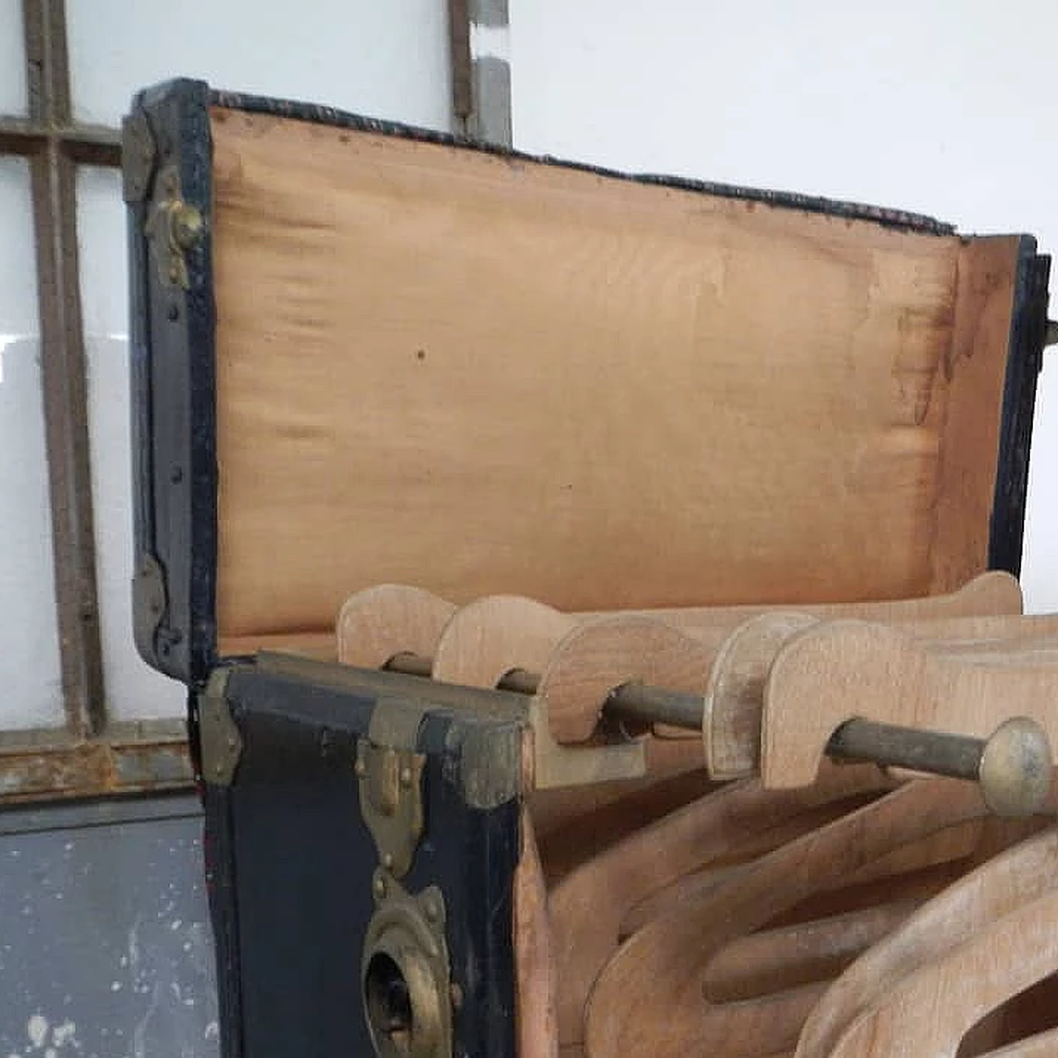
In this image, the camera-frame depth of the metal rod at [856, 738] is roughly 36.1 inches.
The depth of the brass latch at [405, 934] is 38.7 inches.
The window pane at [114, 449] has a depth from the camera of 61.9 inches.
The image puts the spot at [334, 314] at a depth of 46.1 inches.
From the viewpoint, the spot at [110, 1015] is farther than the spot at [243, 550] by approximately 18.3 inches.
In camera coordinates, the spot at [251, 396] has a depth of 45.2 inches.
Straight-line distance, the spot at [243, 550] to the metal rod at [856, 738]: 16.4 inches.
